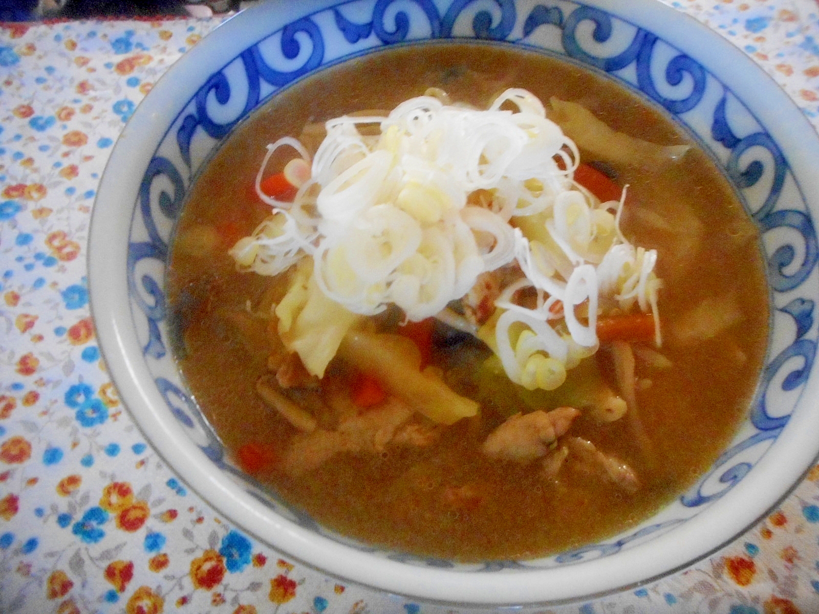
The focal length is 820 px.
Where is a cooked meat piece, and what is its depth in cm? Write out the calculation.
Location: (348, 436)
Edges: (282, 464), (412, 410)
Size in the image = √((412 − 282)² + (464 − 410)²) = 141 px
Real size ≈ 3.5 cm
Depth = focal length × real size / size in the image = 820 × 3.5 / 141 = 20.4 cm
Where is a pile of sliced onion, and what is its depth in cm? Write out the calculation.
Location: (454, 240)
Edges: (258, 174), (654, 276)
Size in the image = √((654 − 258)² + (276 − 174)²) = 409 px
Real size ≈ 10.1 cm
Depth = focal length × real size / size in the image = 820 × 10.1 / 409 = 20.2 cm
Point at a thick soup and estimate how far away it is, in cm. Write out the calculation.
Location: (467, 302)
Edges: (172, 261), (761, 343)
Size in the image = √((761 − 172)² + (343 − 261)²) = 595 px
Real size ≈ 15.0 cm
Depth = focal length × real size / size in the image = 820 × 15.0 / 595 = 20.7 cm
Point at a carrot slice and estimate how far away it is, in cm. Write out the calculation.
Location: (626, 327)
Edges: (597, 330), (653, 326)
Size in the image = √((653 − 597)² + (330 − 326)²) = 56 px
Real size ≈ 1.5 cm
Depth = focal length × real size / size in the image = 820 × 1.5 / 56 = 22.0 cm
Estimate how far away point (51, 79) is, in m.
0.276
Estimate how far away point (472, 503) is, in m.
0.195
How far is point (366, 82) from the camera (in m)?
0.256
